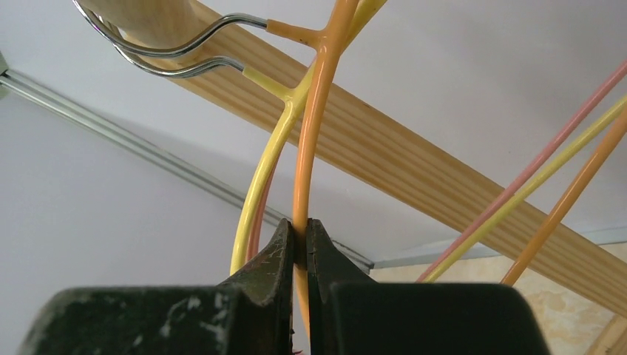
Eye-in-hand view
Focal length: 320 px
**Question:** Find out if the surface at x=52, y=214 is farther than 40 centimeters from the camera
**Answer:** Yes.

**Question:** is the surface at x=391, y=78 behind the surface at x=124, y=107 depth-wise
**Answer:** No.

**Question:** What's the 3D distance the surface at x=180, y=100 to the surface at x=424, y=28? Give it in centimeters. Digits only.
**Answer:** 42.0

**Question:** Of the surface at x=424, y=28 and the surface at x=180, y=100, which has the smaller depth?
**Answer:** surface at x=424, y=28

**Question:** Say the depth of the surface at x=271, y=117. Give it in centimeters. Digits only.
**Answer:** 19.7

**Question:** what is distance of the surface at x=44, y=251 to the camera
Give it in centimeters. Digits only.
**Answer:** 61.0

